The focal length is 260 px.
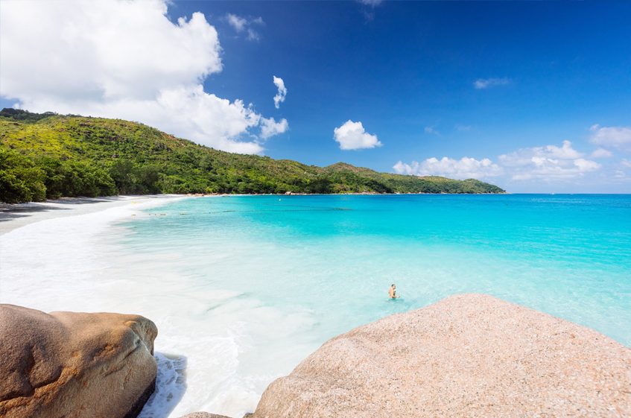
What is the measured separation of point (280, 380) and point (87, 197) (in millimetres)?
66784

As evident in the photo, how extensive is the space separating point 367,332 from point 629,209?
9539 cm

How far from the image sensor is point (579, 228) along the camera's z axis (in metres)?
28.9

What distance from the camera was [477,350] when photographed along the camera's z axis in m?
3.26

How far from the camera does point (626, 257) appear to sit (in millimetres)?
15812

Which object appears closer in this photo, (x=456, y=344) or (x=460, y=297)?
(x=456, y=344)

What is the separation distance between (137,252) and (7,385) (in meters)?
12.4

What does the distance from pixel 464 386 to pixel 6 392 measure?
14.7ft

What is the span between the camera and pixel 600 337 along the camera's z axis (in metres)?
2.94

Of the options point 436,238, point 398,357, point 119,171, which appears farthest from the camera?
point 119,171

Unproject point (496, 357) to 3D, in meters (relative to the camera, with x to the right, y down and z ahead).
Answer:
(2.16, 1.77, 3.05)

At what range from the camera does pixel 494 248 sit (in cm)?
1823

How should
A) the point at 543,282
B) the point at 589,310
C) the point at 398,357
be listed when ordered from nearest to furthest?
the point at 398,357, the point at 589,310, the point at 543,282

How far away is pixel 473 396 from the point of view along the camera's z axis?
247cm

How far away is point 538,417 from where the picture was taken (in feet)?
6.91

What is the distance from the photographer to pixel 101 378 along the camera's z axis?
3133 mm

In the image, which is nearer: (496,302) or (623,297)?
(496,302)

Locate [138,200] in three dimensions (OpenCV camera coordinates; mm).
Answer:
(-40253, -1868, 58375)

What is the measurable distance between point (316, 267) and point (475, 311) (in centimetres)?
885

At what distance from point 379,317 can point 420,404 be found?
5479 mm

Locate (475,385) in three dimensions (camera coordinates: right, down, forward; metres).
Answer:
(1.63, 1.80, 2.61)

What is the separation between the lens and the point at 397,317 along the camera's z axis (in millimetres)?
4395

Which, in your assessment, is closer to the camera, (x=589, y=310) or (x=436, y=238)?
(x=589, y=310)
